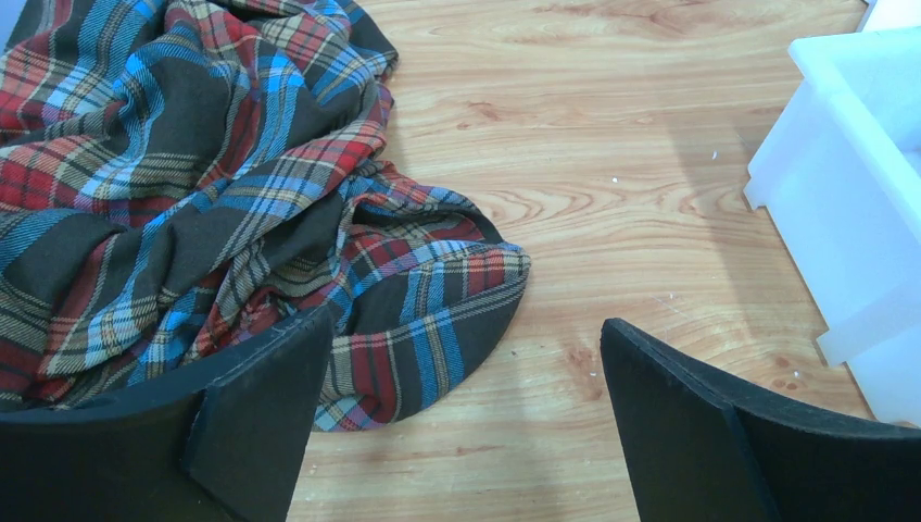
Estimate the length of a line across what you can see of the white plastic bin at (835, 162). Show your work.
Actual size ≈ 14.8 cm
Edge pixels: (833, 36), (833, 363)
Size in the image = 363 - 36 = 327 px
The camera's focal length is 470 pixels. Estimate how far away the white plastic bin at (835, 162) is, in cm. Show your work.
Distance from the camera = focal length × actual size / size in the image = 470 × 14.8 / 327 = 21.3 cm
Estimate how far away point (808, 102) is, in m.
0.215
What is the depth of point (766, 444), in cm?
6.8
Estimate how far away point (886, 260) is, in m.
0.183
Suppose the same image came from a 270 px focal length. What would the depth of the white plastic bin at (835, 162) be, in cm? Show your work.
Distance from the camera = focal length × actual size / size in the image = 270 × 14.8 / 327 = 12.2 cm
